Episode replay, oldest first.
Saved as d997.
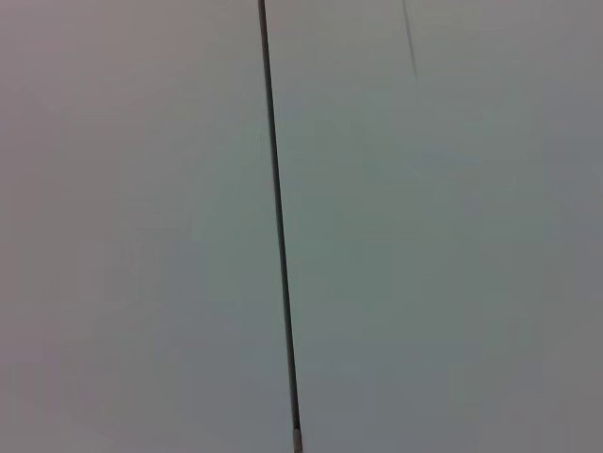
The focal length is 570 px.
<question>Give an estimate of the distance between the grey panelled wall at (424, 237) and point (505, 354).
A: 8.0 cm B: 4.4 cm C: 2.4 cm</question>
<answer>A</answer>
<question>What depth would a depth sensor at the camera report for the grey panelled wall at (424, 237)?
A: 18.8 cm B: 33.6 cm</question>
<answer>B</answer>
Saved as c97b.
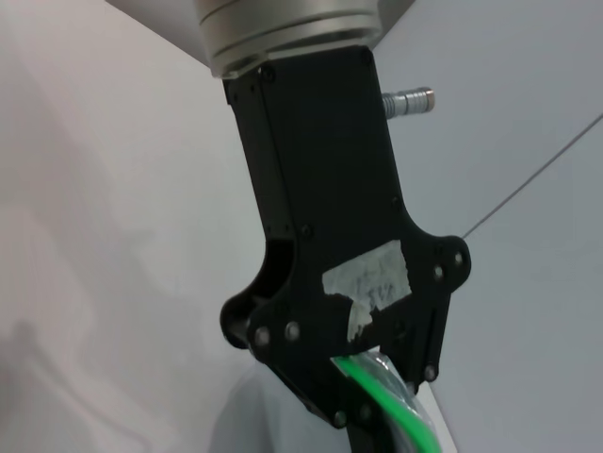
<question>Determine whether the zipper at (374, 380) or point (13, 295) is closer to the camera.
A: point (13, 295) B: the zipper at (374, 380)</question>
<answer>B</answer>
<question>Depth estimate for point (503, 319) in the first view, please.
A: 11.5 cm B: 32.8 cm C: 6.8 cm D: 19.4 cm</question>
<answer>B</answer>
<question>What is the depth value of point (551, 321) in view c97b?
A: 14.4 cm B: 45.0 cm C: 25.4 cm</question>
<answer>B</answer>
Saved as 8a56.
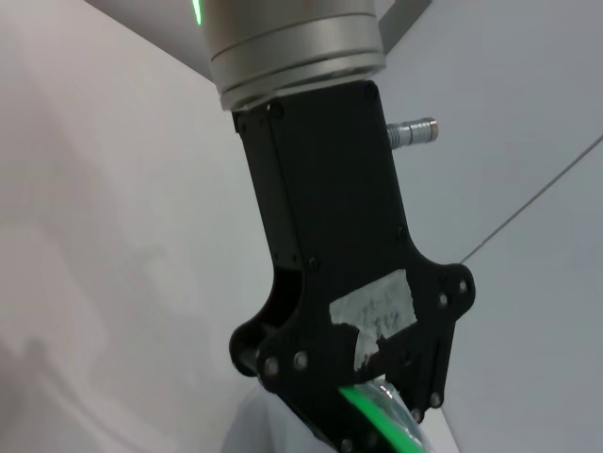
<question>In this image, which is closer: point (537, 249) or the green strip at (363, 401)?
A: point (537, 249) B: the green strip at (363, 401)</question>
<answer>B</answer>
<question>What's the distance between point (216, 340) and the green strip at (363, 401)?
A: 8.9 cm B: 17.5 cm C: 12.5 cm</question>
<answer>B</answer>
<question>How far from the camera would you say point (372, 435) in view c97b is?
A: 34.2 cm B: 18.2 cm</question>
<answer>B</answer>
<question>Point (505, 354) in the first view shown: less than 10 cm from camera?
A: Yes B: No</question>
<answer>B</answer>
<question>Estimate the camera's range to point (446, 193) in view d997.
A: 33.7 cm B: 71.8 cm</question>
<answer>A</answer>
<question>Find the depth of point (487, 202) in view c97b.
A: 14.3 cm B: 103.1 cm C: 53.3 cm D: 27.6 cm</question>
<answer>C</answer>
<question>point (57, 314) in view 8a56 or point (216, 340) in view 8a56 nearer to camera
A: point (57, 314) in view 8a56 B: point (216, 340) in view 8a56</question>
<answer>A</answer>
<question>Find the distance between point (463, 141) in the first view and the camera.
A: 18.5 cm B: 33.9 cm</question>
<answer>B</answer>
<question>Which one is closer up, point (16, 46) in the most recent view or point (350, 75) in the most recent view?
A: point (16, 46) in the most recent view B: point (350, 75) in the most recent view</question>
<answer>B</answer>
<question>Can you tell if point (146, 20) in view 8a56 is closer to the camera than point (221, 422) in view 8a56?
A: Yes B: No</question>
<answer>B</answer>
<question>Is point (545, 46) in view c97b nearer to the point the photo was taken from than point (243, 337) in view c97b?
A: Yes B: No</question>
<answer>B</answer>
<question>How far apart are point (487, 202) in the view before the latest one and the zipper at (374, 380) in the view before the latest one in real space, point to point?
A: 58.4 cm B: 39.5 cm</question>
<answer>B</answer>
